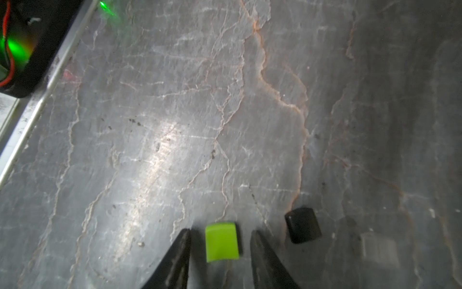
Width of the green cap please. In centimeters, please. Use a full sentence.

Side to side, the width of the green cap is about 1.8 cm.

What's the distance from my viewpoint to the green cap? In centimeters, please. Use a full sentence.

In camera coordinates, the green cap has a depth of 9.1 cm.

